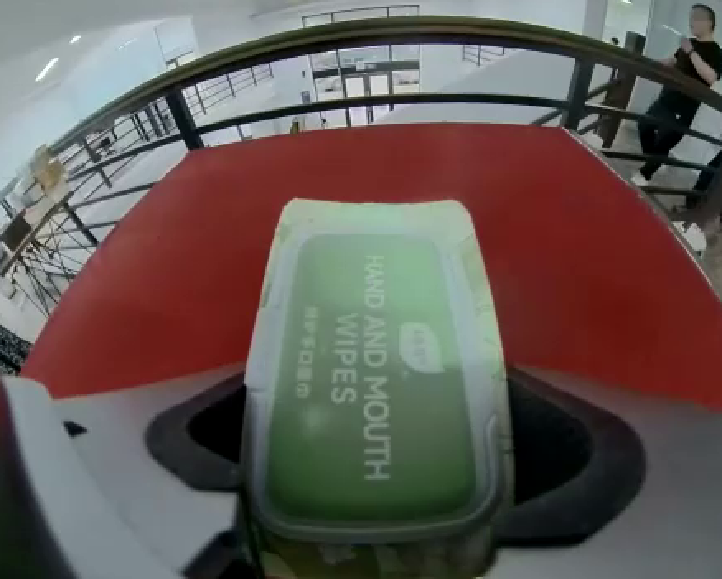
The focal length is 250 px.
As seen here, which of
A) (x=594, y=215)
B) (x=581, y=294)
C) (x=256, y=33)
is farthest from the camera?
(x=256, y=33)

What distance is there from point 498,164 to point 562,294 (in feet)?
1.029

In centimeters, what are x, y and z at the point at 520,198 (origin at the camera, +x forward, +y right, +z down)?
(34.6, 26.7, -14.4)

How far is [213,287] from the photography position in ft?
1.049

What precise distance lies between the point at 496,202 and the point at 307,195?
33.0 cm

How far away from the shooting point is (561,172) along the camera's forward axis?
37.3cm

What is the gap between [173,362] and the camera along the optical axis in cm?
26.1

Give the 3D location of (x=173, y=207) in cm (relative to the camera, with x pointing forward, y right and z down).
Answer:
(46.4, -42.3, -16.6)

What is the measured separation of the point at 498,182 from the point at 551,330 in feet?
0.950

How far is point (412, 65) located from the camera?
17.359 ft

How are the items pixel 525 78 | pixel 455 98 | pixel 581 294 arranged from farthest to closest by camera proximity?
1. pixel 525 78
2. pixel 455 98
3. pixel 581 294

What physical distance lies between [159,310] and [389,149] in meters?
0.528

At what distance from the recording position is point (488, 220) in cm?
32.8

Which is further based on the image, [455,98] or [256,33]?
[256,33]

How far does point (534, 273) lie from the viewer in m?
0.267

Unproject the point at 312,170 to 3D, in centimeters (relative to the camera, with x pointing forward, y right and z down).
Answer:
(47.1, -10.5, -24.4)

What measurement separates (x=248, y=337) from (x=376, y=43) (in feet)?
2.525

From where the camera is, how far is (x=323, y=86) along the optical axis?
5722mm

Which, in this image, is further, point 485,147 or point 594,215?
point 485,147

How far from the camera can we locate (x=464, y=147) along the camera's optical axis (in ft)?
1.515

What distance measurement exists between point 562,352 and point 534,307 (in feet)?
0.188

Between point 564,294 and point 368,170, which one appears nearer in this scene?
point 564,294

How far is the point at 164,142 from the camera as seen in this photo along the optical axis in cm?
76.6
